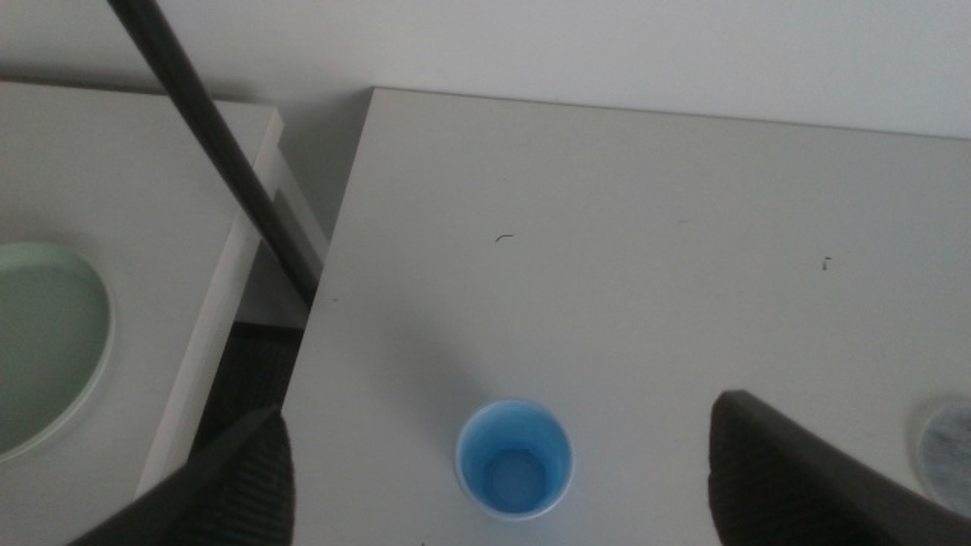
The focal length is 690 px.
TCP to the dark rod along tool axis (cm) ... 32.7
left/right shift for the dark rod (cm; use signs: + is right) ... -17.1
